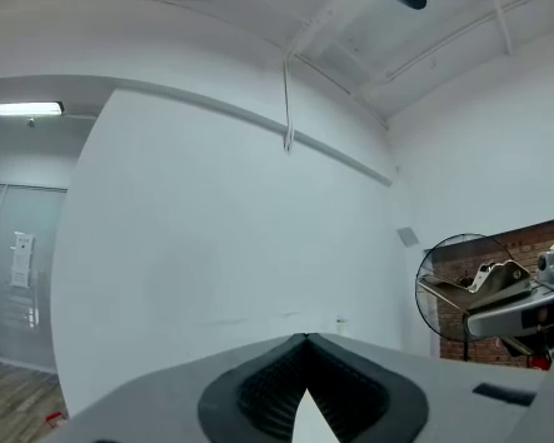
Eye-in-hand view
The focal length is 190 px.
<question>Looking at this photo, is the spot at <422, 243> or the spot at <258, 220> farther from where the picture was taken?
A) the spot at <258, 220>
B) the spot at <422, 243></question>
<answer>B</answer>
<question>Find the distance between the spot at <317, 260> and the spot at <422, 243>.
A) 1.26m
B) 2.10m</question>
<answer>A</answer>
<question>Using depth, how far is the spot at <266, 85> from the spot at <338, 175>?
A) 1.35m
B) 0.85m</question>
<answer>B</answer>
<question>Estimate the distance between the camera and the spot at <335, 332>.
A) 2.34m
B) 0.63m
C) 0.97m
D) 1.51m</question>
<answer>C</answer>
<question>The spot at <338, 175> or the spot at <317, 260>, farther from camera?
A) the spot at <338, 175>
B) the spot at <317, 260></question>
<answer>A</answer>
